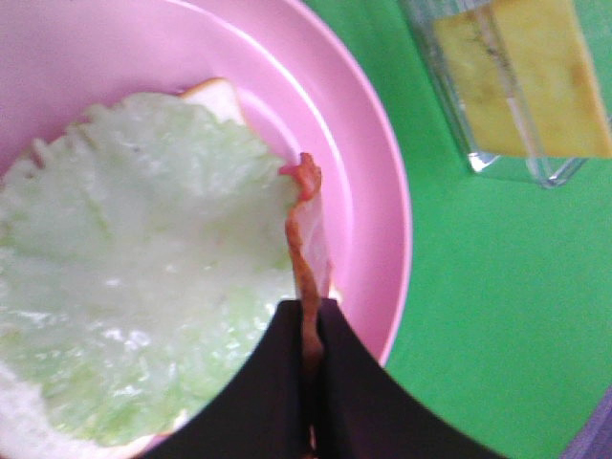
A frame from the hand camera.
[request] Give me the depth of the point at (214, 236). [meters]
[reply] ~0.170 m
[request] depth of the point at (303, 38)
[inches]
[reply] ~7.5 in
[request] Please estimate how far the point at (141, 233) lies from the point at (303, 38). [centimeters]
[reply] ~9.9 cm
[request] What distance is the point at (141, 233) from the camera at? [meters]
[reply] ~0.156 m
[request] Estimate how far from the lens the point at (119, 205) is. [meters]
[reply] ~0.154 m
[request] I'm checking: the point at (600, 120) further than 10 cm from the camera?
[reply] Yep
